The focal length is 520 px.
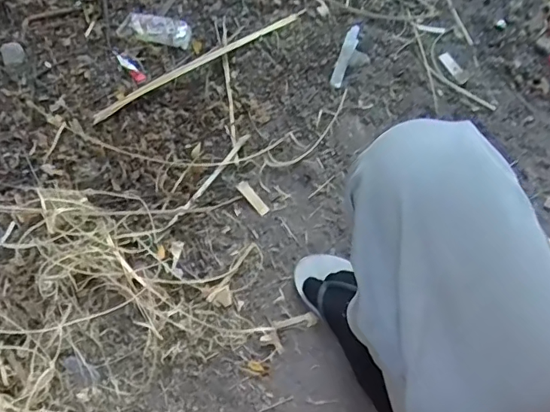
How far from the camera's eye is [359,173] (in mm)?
364

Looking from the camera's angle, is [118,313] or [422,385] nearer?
[422,385]

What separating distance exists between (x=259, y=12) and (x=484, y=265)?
0.85m

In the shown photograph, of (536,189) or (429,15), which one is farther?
(429,15)

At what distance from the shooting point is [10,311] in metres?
0.72

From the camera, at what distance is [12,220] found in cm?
81.2

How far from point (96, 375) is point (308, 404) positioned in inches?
11.80

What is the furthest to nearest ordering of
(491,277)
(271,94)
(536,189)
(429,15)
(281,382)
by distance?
1. (429,15)
2. (271,94)
3. (536,189)
4. (281,382)
5. (491,277)

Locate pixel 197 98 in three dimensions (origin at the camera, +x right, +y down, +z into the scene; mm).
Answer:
(-142, -196, 953)

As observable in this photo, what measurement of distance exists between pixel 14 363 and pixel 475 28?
1028mm

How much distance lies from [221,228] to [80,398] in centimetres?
32.8

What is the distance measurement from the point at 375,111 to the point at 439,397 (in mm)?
695

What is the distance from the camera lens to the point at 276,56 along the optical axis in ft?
3.30

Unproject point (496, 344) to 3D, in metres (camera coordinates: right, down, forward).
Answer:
(0.143, 0.090, 0.337)

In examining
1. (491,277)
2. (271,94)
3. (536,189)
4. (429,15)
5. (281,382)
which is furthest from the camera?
(429,15)

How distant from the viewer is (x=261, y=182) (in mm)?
902

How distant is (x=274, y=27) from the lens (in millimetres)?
1034

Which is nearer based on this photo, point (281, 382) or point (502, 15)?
point (281, 382)

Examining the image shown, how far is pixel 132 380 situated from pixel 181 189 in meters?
0.31

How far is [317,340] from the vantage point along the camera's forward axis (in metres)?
0.77

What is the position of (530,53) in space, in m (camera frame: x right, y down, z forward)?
(0.499, -0.297, 1.020)

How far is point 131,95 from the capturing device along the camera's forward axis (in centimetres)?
92.6

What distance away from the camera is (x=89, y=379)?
0.73 m
